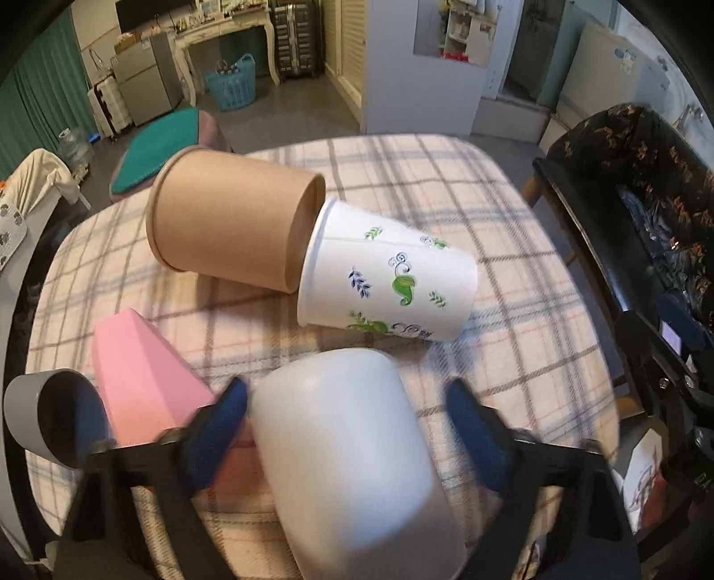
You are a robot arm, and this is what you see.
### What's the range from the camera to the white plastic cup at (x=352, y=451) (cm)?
8.2 cm

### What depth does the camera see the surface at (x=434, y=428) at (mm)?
142 mm

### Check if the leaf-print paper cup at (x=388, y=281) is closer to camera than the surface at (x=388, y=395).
no

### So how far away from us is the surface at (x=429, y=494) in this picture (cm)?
8.1 cm

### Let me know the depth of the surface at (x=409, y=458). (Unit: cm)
8.7 cm

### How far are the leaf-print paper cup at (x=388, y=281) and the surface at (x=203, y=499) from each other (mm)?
167 mm

